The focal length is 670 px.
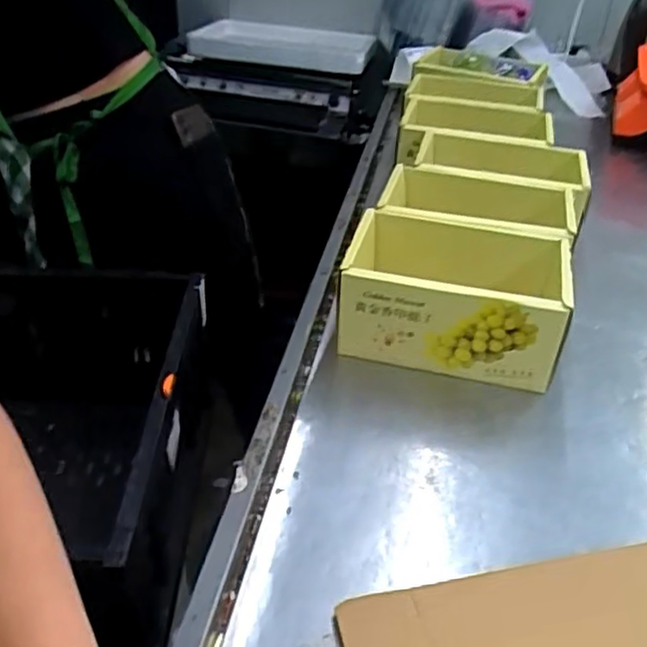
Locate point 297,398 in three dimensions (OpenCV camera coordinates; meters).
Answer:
(-0.027, 0.076, 0.679)

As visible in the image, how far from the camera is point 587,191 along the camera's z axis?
82.5 cm

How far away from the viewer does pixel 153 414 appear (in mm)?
621

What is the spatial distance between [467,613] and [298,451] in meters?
0.206

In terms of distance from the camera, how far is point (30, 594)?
0.316m

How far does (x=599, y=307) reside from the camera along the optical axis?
0.780 metres

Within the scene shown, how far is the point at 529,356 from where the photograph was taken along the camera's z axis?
26.02 inches

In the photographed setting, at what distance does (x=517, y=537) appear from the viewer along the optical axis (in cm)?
54.7

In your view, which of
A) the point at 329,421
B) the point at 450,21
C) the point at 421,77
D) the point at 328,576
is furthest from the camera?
the point at 450,21

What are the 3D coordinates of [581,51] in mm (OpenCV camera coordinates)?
(544, -575, 1411)

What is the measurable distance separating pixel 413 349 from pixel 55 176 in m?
0.638

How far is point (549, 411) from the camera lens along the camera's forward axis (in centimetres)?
66.6

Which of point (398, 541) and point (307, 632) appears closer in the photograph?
point (307, 632)

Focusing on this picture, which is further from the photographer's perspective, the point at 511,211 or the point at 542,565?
the point at 511,211

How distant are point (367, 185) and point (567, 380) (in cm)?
55.7

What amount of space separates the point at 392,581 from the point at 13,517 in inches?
11.80

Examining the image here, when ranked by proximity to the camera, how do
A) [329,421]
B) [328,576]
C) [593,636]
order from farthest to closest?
[329,421], [328,576], [593,636]

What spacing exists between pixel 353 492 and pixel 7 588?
32.1 centimetres

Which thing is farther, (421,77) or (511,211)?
(421,77)

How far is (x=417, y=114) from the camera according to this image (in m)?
1.003

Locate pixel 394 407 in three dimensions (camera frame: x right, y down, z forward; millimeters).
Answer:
(72, 86, 680)

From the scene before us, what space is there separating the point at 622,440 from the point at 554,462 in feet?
0.246

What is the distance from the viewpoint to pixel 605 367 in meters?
0.710
